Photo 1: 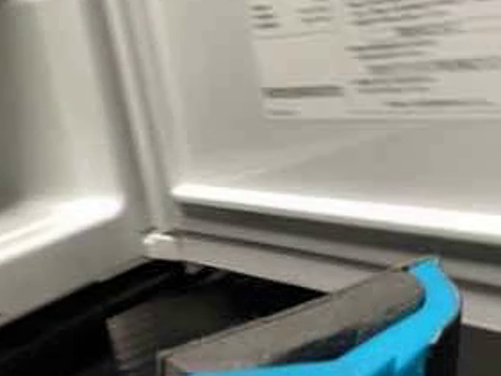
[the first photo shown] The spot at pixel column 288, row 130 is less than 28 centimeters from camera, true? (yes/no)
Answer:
no
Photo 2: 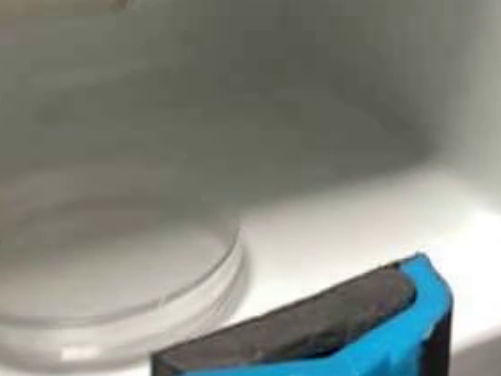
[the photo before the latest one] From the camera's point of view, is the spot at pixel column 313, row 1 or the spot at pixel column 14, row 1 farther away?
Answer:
Of the two, the spot at pixel column 14, row 1 and the spot at pixel column 313, row 1, the farther is the spot at pixel column 14, row 1.
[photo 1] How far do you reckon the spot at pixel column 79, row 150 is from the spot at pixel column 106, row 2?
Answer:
The segment joining the spot at pixel column 79, row 150 and the spot at pixel column 106, row 2 has a length of 9.8 centimeters.
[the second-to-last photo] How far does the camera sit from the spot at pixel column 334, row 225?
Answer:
The spot at pixel column 334, row 225 has a depth from the camera of 35.2 centimeters.
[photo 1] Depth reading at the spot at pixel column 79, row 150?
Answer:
In camera coordinates, the spot at pixel column 79, row 150 has a depth of 49.8 centimeters.
